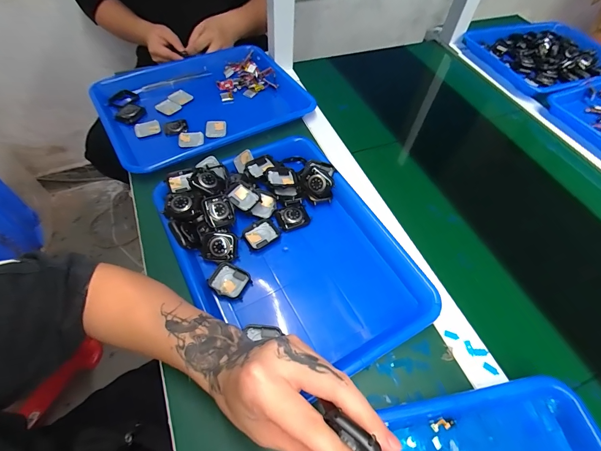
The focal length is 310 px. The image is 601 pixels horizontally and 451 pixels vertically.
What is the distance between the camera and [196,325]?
284 millimetres

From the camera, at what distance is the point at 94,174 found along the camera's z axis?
4.202 ft

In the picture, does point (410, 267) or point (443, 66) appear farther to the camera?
point (443, 66)

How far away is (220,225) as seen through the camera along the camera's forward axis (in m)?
0.396

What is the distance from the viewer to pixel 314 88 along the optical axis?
0.797m

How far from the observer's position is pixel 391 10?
4.208 feet

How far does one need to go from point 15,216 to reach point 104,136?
0.286 metres

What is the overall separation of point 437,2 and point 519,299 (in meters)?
1.191

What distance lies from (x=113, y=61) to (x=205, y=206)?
948 mm

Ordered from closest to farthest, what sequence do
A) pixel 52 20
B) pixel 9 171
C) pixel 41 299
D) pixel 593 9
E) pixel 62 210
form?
pixel 41 299 < pixel 52 20 < pixel 9 171 < pixel 62 210 < pixel 593 9

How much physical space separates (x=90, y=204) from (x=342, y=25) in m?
1.290

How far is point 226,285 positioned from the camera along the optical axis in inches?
14.84

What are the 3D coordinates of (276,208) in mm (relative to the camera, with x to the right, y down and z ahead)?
(-34, -24, 437)

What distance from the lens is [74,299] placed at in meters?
0.308

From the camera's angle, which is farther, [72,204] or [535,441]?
[72,204]

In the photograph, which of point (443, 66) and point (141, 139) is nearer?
point (141, 139)

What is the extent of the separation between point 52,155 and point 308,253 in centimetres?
127.7

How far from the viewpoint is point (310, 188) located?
1.451 ft

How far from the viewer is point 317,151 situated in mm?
501

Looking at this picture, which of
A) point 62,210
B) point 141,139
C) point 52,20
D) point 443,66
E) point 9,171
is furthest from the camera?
point 62,210

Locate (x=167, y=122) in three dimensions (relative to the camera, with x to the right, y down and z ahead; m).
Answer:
(-0.229, -0.178, 0.539)

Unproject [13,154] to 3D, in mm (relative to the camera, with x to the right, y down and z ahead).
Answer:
(-1047, -258, 1142)

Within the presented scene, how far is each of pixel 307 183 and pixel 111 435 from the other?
41.6cm
